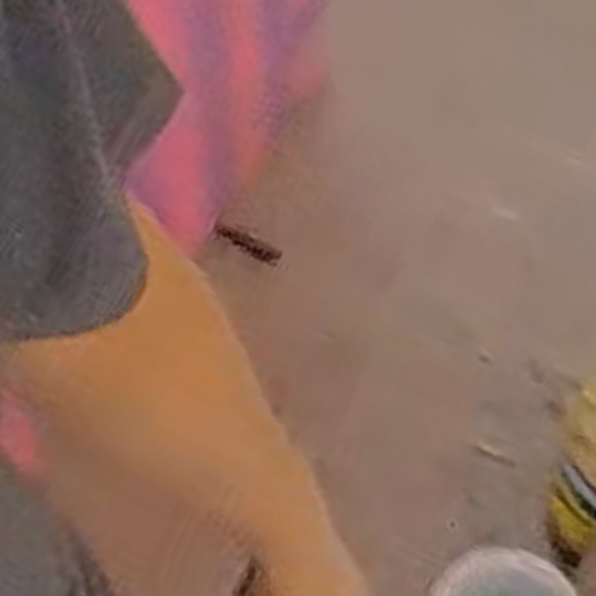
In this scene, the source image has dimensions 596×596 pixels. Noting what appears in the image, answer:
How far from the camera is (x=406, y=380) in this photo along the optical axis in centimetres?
160.6

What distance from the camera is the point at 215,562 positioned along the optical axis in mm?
676

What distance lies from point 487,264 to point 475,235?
0.064m

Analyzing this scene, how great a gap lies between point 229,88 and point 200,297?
4.679 ft

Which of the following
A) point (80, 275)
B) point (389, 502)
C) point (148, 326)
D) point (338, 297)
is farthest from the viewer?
point (338, 297)

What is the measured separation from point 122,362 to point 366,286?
1.250 meters

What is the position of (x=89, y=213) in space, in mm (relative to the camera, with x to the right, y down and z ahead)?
(-66, -27, 345)

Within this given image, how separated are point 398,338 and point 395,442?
0.157 meters

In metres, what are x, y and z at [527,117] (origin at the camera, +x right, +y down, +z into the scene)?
(0.482, -0.377, 2.231)

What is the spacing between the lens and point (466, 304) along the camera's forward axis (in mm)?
1681

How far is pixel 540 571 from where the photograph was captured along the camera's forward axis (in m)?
1.197

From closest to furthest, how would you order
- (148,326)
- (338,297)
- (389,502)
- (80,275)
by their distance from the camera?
(80,275) → (148,326) → (389,502) → (338,297)

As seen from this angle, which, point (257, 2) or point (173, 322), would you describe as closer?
point (173, 322)

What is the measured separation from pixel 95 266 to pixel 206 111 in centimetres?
147.2

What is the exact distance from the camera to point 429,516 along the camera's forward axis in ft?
4.920

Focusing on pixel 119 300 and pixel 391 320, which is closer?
pixel 119 300

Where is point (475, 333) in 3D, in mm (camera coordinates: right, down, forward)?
(267, 51, 1648)

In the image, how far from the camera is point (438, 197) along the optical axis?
1.852 meters

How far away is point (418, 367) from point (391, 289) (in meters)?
0.144

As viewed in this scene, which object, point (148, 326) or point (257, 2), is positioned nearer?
point (148, 326)

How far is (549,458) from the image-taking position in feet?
5.002

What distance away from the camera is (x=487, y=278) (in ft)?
5.651

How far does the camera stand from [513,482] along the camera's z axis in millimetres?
1512
